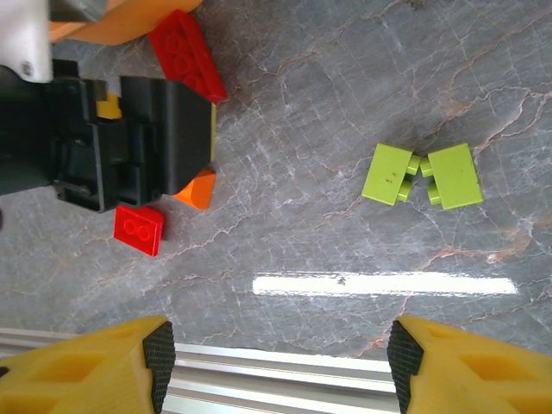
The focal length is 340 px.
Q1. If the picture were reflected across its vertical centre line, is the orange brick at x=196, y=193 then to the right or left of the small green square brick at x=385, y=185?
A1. right

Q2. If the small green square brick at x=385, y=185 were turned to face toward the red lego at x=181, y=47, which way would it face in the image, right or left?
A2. left

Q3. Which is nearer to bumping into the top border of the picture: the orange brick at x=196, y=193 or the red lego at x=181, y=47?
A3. the red lego

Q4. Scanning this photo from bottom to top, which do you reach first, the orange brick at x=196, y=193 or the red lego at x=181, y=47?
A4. the orange brick

